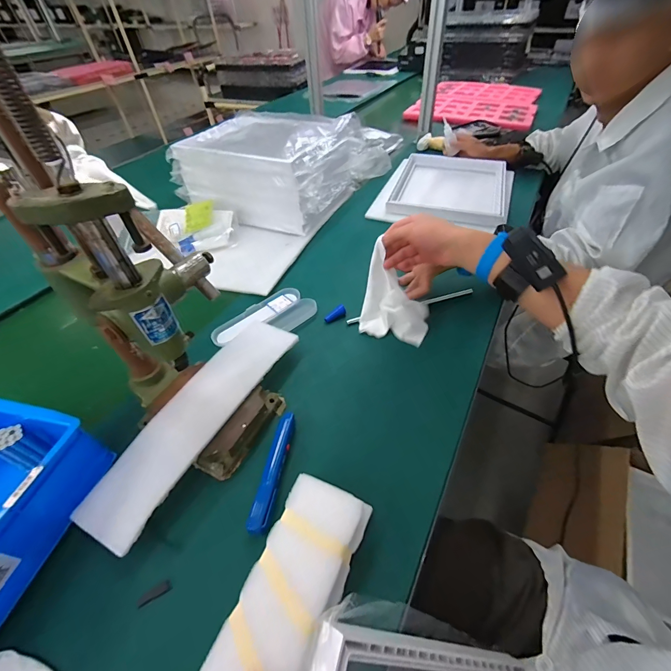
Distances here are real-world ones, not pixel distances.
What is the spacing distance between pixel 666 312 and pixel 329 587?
1.299ft

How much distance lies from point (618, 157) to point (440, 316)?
1.465ft

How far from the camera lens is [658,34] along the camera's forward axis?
19.29 inches

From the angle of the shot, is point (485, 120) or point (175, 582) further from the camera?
point (485, 120)

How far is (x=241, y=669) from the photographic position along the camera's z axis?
277 mm

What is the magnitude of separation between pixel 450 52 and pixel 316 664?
7.060 ft

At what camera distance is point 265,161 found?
2.205 ft

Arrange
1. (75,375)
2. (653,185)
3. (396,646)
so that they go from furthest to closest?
1. (75,375)
2. (653,185)
3. (396,646)

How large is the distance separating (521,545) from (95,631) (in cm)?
51.5

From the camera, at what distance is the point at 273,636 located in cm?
28.9

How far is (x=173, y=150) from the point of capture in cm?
74.5

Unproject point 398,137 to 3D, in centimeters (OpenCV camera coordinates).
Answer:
(20.7, -65.1, 108.7)

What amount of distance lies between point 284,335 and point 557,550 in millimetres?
525

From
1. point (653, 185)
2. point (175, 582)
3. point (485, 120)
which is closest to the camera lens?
point (175, 582)

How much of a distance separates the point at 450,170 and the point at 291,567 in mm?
972

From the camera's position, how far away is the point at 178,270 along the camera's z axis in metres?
0.360

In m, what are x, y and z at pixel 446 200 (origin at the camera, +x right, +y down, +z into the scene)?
(0.272, -0.331, 0.807)

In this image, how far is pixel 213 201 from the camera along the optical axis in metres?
0.799

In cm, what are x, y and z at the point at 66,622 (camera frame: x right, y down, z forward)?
(-25.8, 27.5, 33.3)

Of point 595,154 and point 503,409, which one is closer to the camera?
point 595,154

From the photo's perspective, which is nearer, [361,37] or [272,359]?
[272,359]

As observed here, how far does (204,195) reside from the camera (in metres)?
0.811

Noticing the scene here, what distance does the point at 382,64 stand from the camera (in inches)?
71.96
